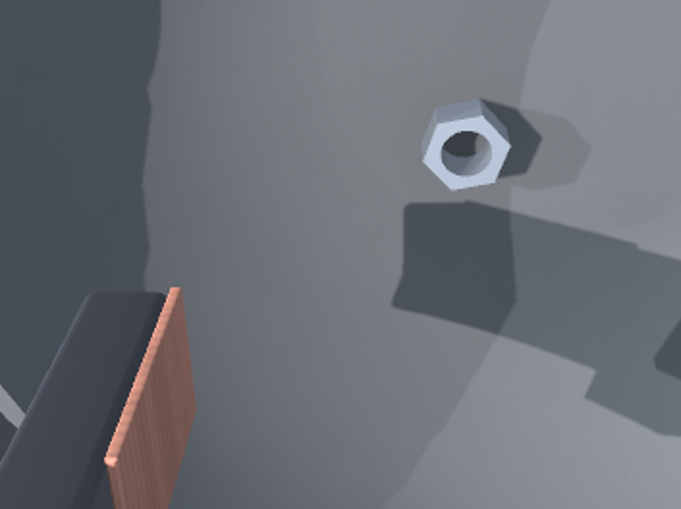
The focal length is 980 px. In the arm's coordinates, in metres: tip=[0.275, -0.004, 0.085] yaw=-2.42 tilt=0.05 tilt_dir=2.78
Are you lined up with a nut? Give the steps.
Nut: at (473, 164)
Going straight down, the gripper lands at: (459, 182)
Gap right in the image ≈ 0.002 m
Gap up in the image ≈ 0.005 m
Image right, in the arm's axes = (cos(yaw), sin(yaw)) = (cos(-2.42), sin(-2.42)) = (-0.751, -0.661)
Image up, in the arm's axes = (-sin(yaw), cos(yaw)) = (0.661, -0.751)
Move = gap right * image right + gap up * image up = 0.002 * (-0.751, -0.661) + 0.005 * (0.661, -0.751) = (0.002, -0.005) m
New position = tip + move = (0.275, -0.004) + (0.002, -0.005) = (0.277, -0.009) m
Length of the move = sqrt(0.002^2 + (-0.005)^2) = 0.005 m
Lined up (within 0.02 m)? 0.005 < 0.02, so yes
